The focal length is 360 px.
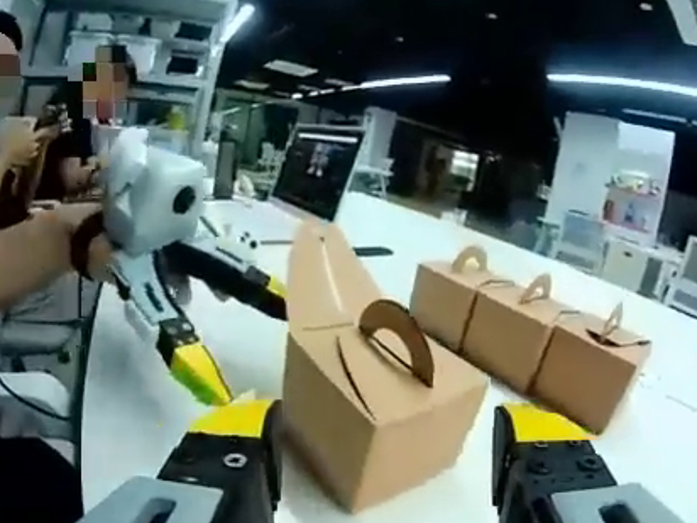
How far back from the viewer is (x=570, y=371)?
28.2cm

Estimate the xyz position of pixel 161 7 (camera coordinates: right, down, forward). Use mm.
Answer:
(-1343, -1676, 1730)

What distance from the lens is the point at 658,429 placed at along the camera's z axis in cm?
24.2

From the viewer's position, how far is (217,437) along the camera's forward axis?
0.083m

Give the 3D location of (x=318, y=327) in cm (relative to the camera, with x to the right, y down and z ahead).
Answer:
(-2.0, 4.5, 23.9)

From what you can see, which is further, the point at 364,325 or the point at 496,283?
the point at 496,283

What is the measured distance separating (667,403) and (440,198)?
5.296 metres

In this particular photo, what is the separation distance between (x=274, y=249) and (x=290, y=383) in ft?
1.496

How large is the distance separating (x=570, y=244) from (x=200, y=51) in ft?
13.000

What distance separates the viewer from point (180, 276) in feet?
0.909

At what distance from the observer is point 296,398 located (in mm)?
222

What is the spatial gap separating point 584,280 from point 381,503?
90.6cm

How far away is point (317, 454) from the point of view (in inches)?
7.93

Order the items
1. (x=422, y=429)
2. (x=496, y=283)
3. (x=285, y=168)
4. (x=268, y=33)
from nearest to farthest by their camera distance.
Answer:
(x=422, y=429) → (x=496, y=283) → (x=285, y=168) → (x=268, y=33)

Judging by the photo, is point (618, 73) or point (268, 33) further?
point (268, 33)

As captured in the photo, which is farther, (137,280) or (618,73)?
(618,73)

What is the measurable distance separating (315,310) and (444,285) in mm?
212

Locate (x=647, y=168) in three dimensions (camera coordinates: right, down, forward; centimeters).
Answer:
(313.8, -95.0, 270.9)

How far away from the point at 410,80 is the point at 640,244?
399.2cm

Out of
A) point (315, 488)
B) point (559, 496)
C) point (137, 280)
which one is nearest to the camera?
point (559, 496)

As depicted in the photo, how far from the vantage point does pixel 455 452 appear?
0.213 meters

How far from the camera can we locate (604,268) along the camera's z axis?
2482 mm

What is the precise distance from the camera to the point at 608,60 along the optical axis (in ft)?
8.270
